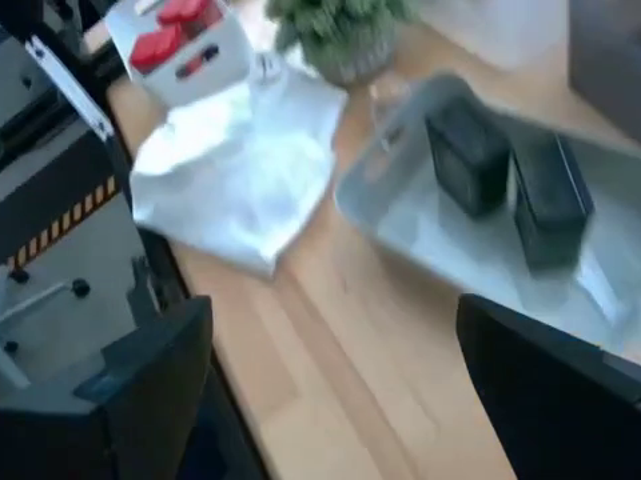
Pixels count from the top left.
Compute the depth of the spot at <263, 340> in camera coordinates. 36.8 centimetres
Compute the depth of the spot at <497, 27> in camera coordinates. 42.2 centimetres
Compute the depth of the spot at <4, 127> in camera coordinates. 65.0 centimetres
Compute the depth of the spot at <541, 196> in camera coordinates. 25.1 centimetres
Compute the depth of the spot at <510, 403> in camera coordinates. 8.8 centimetres
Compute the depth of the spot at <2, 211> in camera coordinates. 205.0 centimetres
